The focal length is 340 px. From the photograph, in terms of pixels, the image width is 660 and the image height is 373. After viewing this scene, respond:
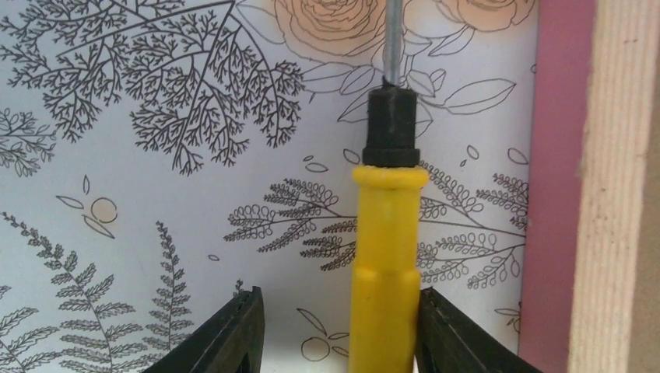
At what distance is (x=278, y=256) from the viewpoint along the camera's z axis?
9.7 centimetres

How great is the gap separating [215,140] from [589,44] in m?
0.094

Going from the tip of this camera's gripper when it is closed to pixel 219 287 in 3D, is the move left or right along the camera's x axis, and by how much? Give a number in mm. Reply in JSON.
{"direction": "left", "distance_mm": 34}

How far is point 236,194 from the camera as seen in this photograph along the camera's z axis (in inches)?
3.73

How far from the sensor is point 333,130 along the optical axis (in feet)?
0.306

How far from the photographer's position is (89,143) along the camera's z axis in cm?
9.2

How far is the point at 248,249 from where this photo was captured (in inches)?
3.80

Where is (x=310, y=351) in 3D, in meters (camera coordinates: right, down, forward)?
(-0.006, 0.050, 0.100)

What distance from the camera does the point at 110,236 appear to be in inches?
3.75

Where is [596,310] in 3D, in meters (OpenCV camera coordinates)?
(0.063, 0.030, 0.080)

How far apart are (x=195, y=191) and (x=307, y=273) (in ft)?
0.129

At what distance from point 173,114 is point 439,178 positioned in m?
0.076

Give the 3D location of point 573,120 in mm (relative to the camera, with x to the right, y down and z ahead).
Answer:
(58, -16, 80)

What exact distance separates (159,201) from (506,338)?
0.362 ft

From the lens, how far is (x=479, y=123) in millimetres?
94

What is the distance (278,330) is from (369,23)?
9.1 cm

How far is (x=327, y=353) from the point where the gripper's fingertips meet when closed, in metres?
0.017

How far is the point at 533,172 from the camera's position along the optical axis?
9.4 centimetres

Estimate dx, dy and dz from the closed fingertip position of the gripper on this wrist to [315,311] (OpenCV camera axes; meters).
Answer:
(-0.007, 0.003, 0.004)

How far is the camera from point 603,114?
0.245 ft
